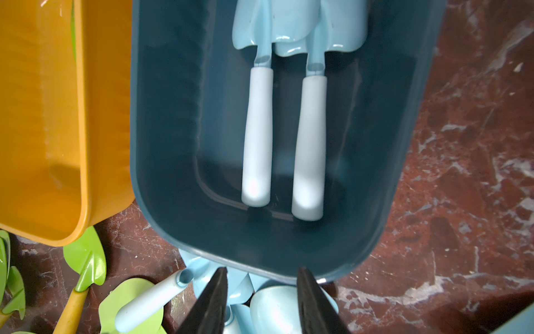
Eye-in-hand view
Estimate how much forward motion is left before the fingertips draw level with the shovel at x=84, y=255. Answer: about 0.108 metres
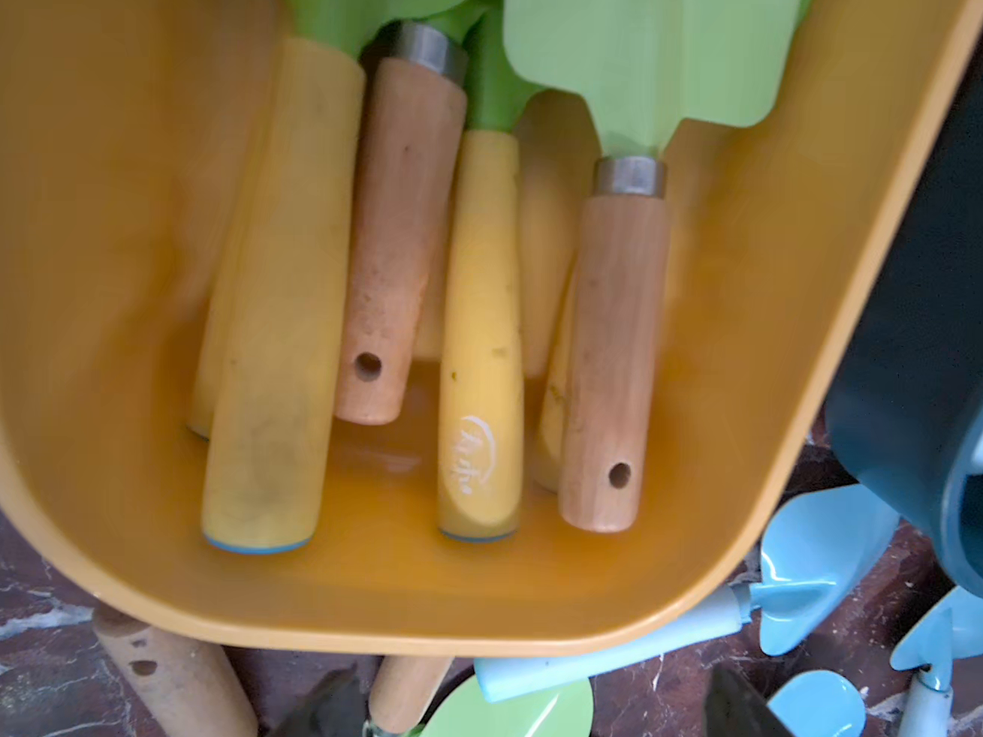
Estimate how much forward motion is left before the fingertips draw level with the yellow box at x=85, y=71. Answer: about 0.043 metres
